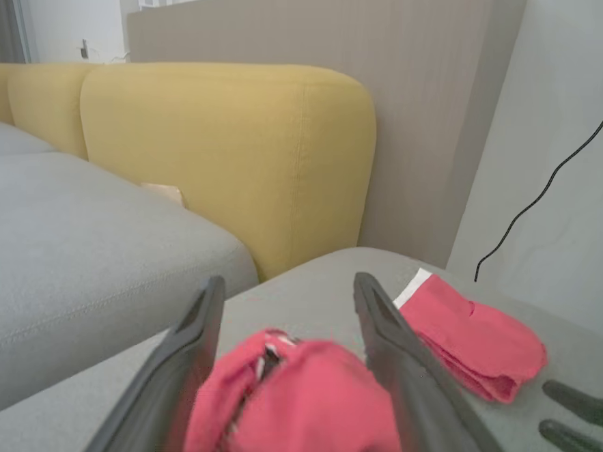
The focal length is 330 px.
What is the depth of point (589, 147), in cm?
74.5
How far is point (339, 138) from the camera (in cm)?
68.0
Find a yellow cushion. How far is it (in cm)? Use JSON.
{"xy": [45, 85], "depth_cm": 144.7}
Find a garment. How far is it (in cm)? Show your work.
Location: (485, 345)
Edges: (408, 285), (526, 380)
Size in the image = sqrt((526 - 408)**2 + (380 - 285)**2) = 151 px
Physical size ~ 15.8 cm
Depth = focal length * physical size / size in the image = 330 * 15.8 / 151 = 34.5 cm
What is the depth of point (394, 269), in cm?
58.4
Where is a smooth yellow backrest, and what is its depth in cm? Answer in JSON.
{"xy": [251, 134], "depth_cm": 67.7}
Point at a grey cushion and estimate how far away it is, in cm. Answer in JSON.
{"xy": [51, 262], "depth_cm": 53.0}
